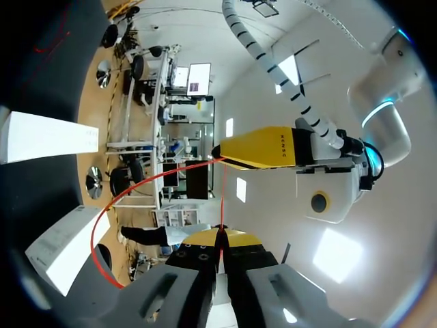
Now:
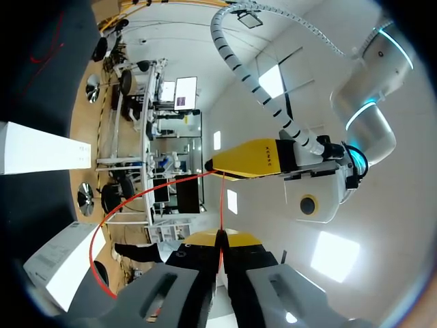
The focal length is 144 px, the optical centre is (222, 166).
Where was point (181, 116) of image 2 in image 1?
[194, 102]
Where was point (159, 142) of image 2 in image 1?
[171, 127]
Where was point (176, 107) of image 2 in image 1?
[189, 93]
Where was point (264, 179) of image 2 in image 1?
[275, 171]
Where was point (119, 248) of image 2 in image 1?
[126, 231]
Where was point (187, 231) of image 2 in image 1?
[194, 216]
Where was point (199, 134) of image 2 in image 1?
[212, 120]
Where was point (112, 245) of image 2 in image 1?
[118, 228]
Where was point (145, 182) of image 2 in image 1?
[155, 166]
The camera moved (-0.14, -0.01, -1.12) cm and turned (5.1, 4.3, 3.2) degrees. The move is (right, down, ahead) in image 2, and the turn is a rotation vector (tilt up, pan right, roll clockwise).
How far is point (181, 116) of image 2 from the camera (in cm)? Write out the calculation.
Match in image 1: (194, 102)
Lens distortion: too large to triangulate
Depth by eye ≈ 304.8 cm
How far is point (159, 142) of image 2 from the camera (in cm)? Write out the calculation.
Match in image 1: (171, 127)
Lens distortion: too large to triangulate
Depth by eye ≈ 533.5 cm
